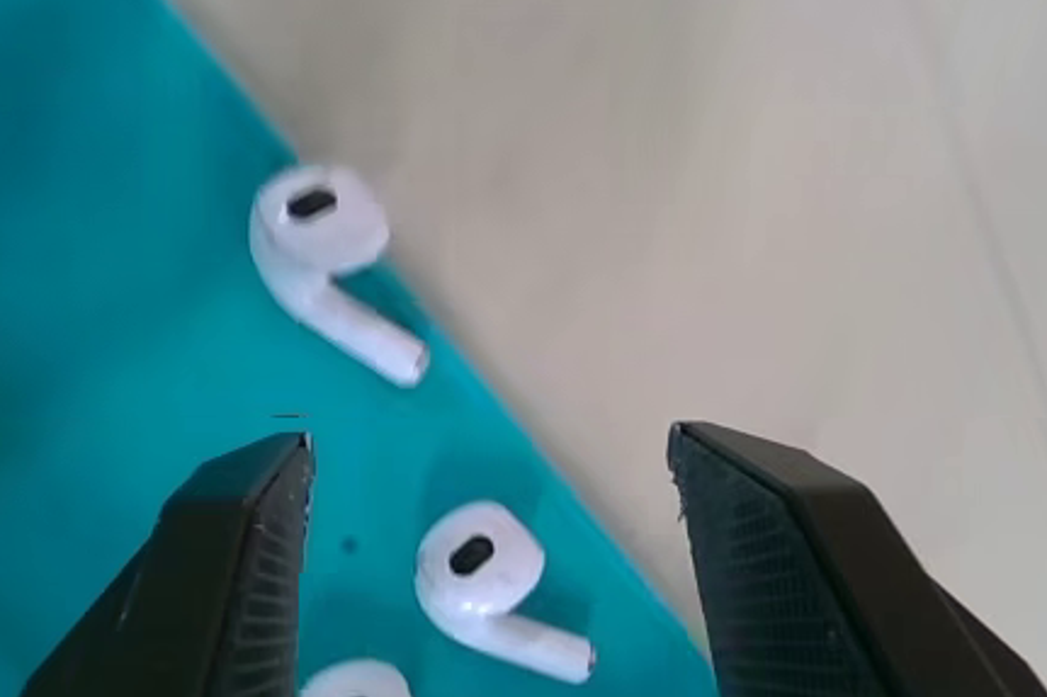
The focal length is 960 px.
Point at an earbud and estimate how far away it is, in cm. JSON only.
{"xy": [479, 559], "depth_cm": 16.7}
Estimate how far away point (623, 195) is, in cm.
18.3
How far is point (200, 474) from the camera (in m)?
0.090
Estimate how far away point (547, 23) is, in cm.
18.0
